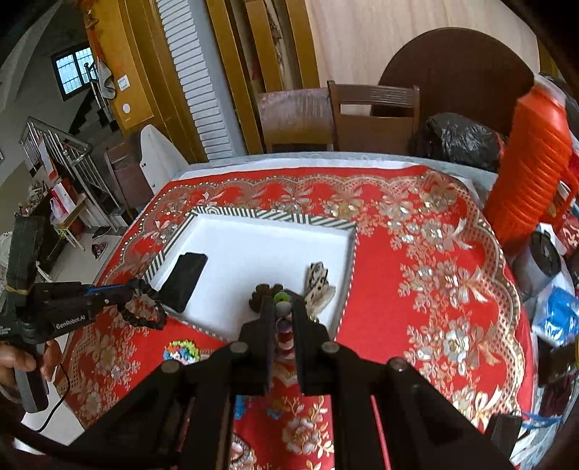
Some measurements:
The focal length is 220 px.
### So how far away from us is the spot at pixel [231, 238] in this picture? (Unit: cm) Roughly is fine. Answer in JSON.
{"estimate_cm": 41}

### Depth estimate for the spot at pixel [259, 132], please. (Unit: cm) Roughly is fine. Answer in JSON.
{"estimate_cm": 105}

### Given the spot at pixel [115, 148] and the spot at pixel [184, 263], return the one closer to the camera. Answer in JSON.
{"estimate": "spot at pixel [184, 263]"}

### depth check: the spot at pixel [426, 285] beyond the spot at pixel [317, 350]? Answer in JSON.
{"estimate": true}

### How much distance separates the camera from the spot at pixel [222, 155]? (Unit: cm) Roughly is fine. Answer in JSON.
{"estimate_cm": 119}

